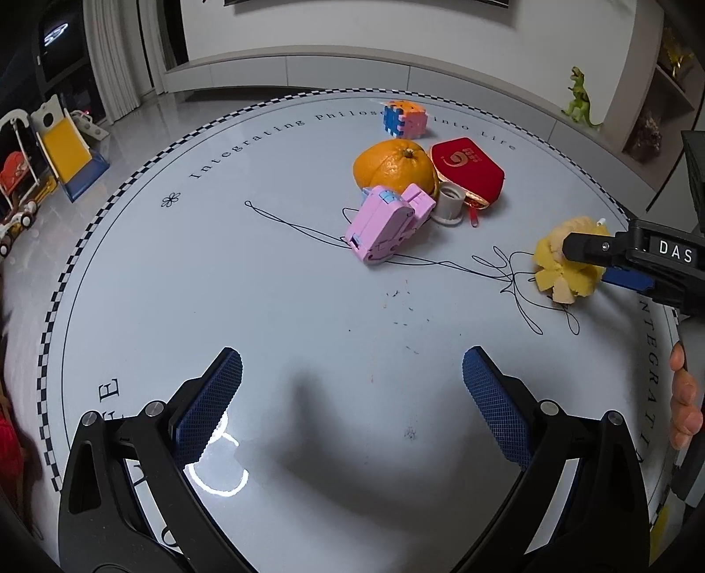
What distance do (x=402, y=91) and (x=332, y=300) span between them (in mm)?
441

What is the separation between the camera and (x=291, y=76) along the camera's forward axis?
1085 mm

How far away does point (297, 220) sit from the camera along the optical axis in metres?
0.205

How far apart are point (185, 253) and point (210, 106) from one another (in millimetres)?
2014

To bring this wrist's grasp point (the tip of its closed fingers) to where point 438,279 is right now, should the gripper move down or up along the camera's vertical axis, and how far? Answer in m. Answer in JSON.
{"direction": "up", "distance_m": 0.036}

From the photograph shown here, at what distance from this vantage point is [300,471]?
111 mm

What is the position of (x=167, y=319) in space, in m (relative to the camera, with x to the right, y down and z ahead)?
(-0.127, 0.026, 0.153)

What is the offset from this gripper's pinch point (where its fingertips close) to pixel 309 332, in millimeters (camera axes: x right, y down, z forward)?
(-25, -5, 25)

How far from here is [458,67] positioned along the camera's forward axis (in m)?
0.915

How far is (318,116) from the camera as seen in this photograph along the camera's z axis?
32.2cm

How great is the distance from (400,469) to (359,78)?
1340mm

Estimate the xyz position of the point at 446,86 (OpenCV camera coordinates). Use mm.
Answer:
(378, -796, 853)

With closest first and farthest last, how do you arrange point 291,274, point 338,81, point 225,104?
point 291,274 → point 338,81 → point 225,104

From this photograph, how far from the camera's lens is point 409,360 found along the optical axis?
147mm

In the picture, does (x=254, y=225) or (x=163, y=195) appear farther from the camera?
(x=163, y=195)

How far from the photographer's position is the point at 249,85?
1213 mm

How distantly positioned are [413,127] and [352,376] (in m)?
0.277

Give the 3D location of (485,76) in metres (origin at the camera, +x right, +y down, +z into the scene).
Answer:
(0.610, -0.950, 0.879)

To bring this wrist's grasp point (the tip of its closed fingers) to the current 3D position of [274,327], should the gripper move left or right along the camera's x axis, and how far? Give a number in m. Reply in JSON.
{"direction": "left", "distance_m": 0.047}

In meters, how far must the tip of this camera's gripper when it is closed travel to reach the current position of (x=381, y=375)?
0.026

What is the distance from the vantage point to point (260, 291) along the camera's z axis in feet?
0.554

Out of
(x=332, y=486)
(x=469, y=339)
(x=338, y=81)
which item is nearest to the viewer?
(x=332, y=486)

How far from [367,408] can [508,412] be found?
8.0 centimetres

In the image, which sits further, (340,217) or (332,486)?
(340,217)

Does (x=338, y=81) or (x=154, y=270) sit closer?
(x=154, y=270)

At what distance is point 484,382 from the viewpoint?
0.089 m

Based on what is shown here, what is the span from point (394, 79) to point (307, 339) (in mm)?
1208
